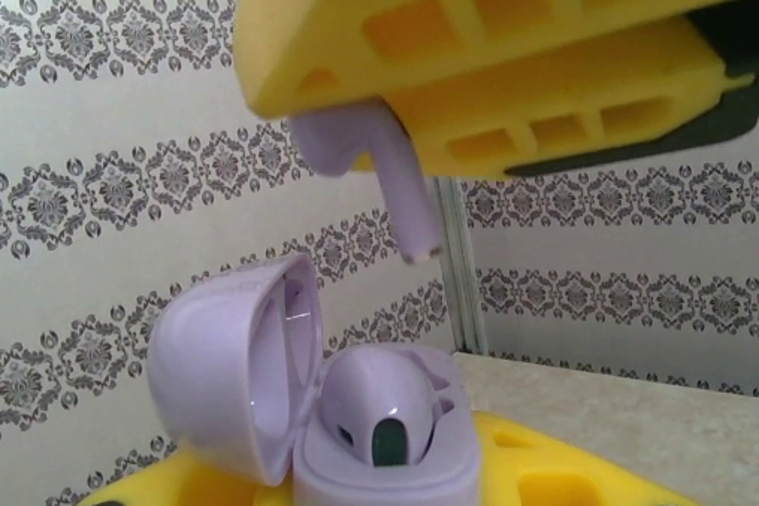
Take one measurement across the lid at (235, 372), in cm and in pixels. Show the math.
True span: about 2.3 cm
Edges: (235, 270), (235, 472)
Apparent span = 472 - 270 = 202 px
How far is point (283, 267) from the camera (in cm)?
7.6
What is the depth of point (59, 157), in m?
0.49
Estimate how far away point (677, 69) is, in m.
0.07
